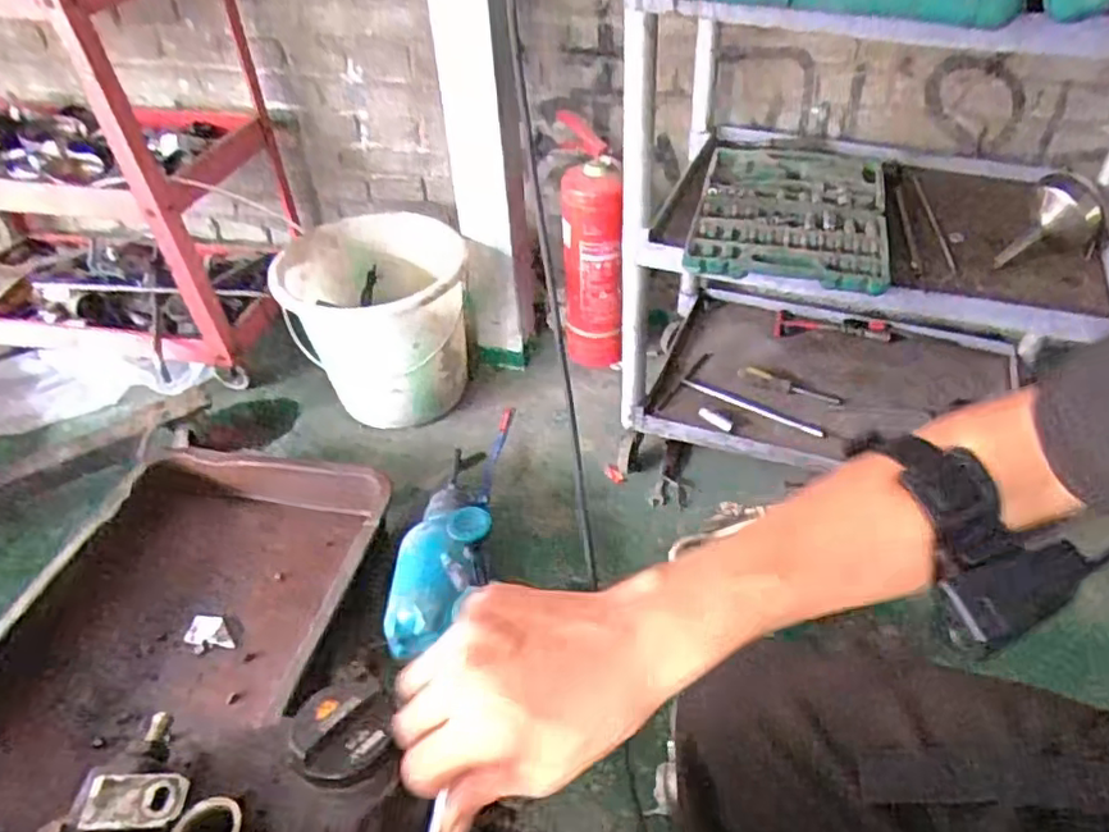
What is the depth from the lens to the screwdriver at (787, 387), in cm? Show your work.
Edges: (745, 367), (841, 406)
True size parallel to the image plane ~ 19.3 cm
Size in the image = sqrt((841 - 745)**2 + (406 - 367)**2) = 104 px
Focal length ~ 750 px
Depth = focal length * true size / size in the image = 750 * 19.3 / 104 = 139.2 cm
